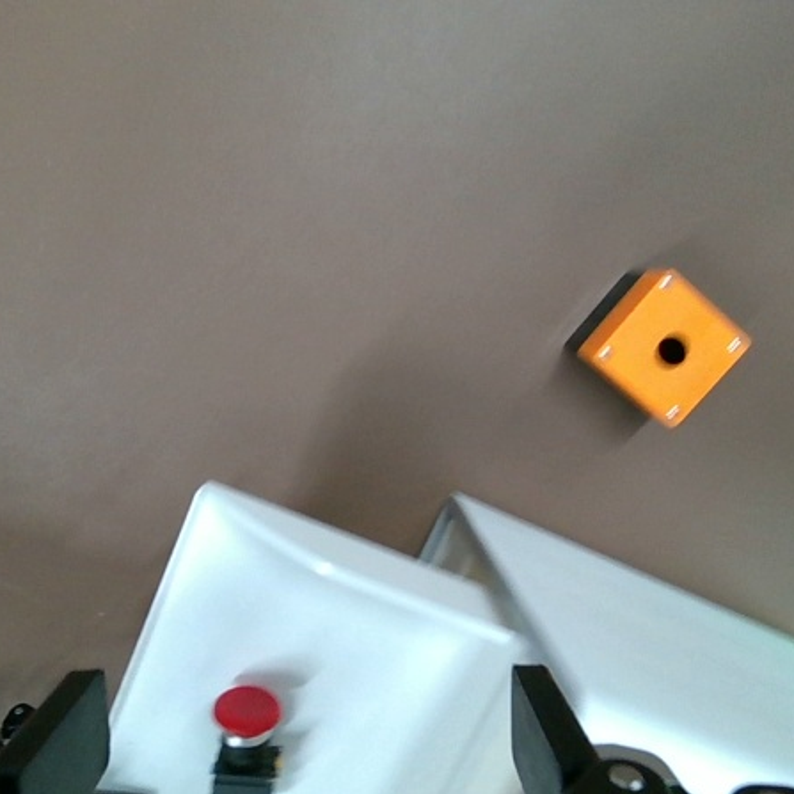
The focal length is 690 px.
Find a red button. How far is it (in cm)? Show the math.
Pixel: (249, 711)
Opposite edges: (214, 712), (279, 712)
Size in the image = 279 - 214 = 65 px
Physical size ≈ 3.6 cm
Distance from the camera = focal length × physical size / size in the image = 690 × 3.6 / 65 = 38.2 cm
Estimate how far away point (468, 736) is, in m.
0.392
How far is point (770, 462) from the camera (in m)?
0.533
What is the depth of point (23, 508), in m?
0.525
